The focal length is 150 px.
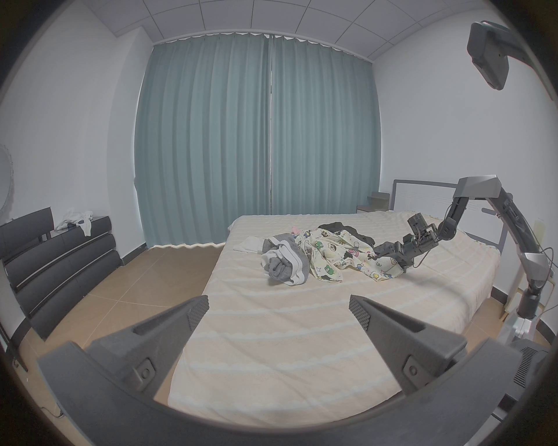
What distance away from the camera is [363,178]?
6.408ft

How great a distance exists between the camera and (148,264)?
125.8 cm

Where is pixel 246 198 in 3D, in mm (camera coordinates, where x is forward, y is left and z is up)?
(1709, 372, 283)

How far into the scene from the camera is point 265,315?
1.125 feet

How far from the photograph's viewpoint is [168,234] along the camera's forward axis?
1665 millimetres

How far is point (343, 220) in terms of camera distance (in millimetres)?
1309

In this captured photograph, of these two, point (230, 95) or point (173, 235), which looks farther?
point (173, 235)

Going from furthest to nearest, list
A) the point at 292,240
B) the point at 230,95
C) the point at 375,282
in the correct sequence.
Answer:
1. the point at 230,95
2. the point at 292,240
3. the point at 375,282

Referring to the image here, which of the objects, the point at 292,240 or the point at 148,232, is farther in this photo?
the point at 148,232

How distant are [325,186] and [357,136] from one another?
2.916 ft

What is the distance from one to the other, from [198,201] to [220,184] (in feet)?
1.100

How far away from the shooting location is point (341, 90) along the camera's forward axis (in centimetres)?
154.6

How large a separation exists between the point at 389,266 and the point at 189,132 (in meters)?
2.083

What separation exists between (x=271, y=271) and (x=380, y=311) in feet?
1.332

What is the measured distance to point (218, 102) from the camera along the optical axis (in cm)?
135.6

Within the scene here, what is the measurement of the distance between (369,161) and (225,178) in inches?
78.08

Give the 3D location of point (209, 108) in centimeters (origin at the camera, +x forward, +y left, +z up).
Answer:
(135.8, 78.7, 130.4)

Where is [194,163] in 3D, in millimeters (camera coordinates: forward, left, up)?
(1504, 954, 680)

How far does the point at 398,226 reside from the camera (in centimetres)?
110.8

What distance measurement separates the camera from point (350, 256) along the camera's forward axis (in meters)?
0.576

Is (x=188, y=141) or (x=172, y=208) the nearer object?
(x=188, y=141)

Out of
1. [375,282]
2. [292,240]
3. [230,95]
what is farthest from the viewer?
[230,95]

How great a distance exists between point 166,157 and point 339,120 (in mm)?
2178
